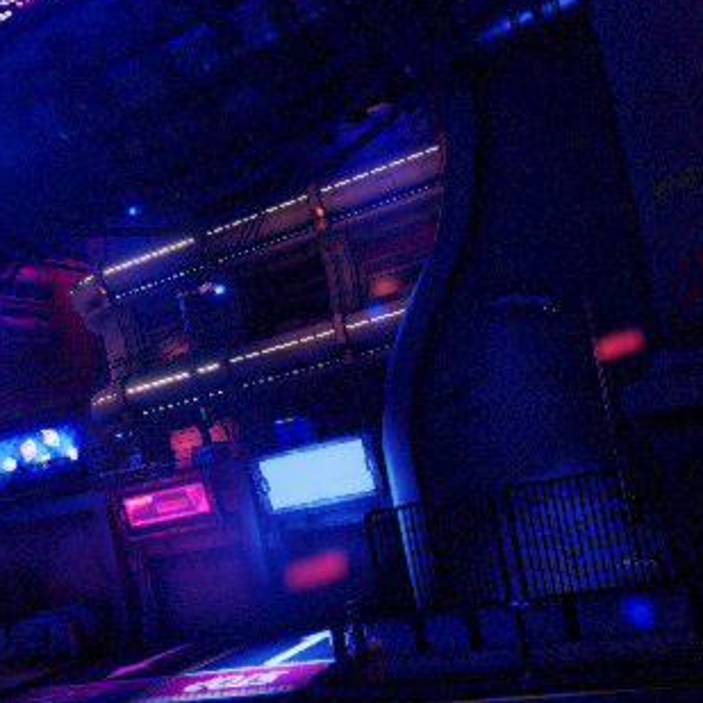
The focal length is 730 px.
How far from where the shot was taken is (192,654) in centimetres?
1924

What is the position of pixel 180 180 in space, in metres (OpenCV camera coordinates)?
(-3.18, -3.26, 15.95)

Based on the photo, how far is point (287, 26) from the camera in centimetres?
1370

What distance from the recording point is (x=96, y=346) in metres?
45.6

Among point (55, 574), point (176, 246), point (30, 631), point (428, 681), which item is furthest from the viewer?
point (176, 246)

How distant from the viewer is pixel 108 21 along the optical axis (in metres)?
14.7

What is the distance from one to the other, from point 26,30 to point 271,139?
4.51 metres

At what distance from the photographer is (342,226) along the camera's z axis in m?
26.1

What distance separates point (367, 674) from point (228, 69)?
11.2 m

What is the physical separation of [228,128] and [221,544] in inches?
475

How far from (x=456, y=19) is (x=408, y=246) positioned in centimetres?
1278

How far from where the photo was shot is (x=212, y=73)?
13.8m

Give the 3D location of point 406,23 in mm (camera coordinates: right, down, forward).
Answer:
(1101, -5591, 13488)

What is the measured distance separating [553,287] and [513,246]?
1.26 m

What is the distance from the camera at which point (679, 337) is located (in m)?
10.6

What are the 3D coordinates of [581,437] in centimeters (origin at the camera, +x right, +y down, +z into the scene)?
(473, 178, 1419)

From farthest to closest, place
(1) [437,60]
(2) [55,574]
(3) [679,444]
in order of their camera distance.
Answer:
(2) [55,574] > (1) [437,60] > (3) [679,444]

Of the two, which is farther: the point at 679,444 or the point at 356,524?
the point at 356,524

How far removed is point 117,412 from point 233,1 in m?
19.9

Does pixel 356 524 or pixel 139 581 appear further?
pixel 139 581

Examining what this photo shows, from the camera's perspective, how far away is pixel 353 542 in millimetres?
19709

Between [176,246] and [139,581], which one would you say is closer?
[139,581]

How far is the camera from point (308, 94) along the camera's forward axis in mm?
14396
